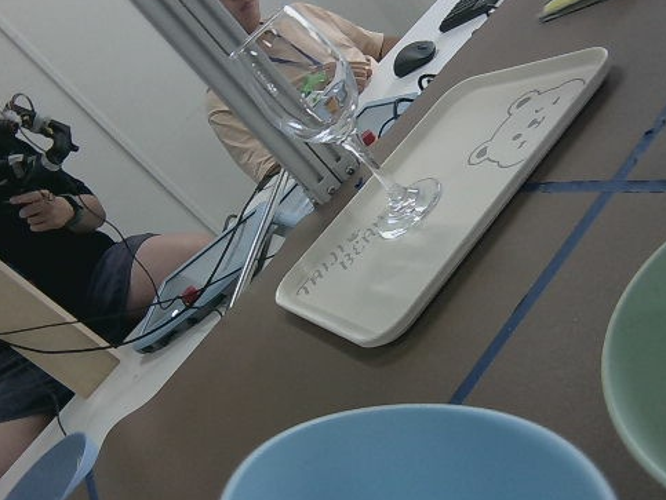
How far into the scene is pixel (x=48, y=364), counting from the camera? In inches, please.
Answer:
Roughly 46.9 inches from the viewpoint.
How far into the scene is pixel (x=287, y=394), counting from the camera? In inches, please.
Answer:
Roughly 19.2 inches from the viewpoint.
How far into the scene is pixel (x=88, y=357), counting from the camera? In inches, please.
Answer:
Roughly 47.8 inches from the viewpoint.
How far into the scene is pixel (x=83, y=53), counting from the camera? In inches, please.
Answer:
Roughly 94.9 inches from the viewpoint.
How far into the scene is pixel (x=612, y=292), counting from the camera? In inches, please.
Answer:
Roughly 12.9 inches from the viewpoint.
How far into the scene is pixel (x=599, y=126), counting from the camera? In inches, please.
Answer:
Roughly 17.7 inches from the viewpoint.
